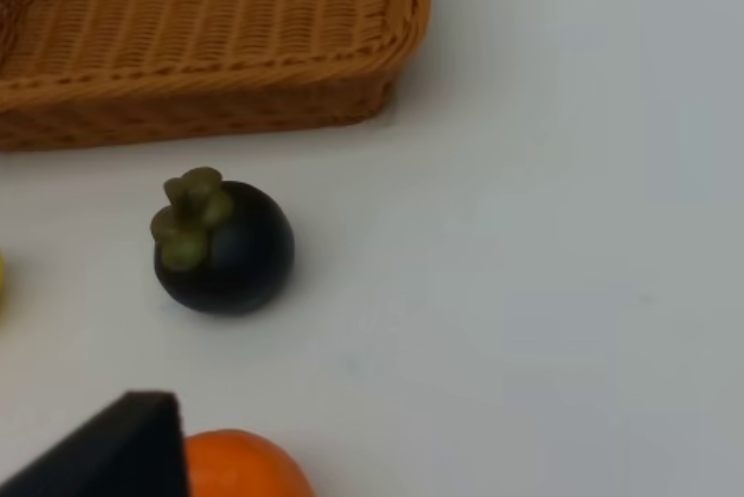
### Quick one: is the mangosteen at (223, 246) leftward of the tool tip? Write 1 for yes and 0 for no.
1

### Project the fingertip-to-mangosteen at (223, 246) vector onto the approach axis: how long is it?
299 millimetres

